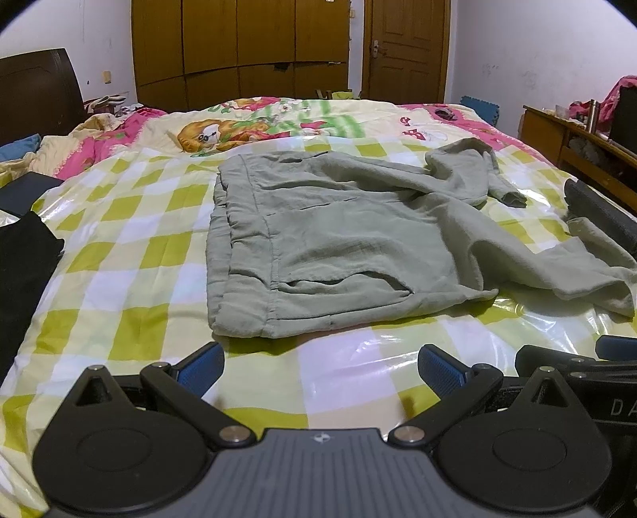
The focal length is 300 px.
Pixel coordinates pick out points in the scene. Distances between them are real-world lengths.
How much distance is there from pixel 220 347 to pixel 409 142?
662mm

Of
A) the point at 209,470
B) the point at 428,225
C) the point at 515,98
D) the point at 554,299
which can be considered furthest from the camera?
the point at 515,98

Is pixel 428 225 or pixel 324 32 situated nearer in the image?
pixel 428 225

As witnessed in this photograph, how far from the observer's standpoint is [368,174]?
410mm

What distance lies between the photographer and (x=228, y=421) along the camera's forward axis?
0.064 m

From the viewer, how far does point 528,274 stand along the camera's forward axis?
236 millimetres

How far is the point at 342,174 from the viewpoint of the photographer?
16.95 inches

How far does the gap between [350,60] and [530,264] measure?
2848 mm

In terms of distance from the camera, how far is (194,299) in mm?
249

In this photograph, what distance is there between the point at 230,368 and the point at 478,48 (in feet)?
10.229

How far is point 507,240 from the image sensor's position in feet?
0.869

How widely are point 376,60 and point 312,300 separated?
2951 millimetres

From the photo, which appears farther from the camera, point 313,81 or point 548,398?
point 313,81

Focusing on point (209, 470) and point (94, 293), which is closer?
point (209, 470)

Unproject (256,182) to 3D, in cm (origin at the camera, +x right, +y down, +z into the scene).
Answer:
(-8.8, -12.9, 39.8)

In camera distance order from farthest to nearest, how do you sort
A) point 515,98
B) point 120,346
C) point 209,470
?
point 515,98 → point 120,346 → point 209,470

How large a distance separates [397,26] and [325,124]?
93.90 inches

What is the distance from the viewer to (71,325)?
0.213 metres

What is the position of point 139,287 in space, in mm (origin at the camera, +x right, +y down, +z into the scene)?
(-181, 14, 258)

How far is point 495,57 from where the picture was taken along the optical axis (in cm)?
168.6

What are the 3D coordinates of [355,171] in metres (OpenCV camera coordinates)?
(0.053, -0.153, 0.419)

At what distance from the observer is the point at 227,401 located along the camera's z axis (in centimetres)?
16.7

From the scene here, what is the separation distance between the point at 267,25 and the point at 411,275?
2316mm
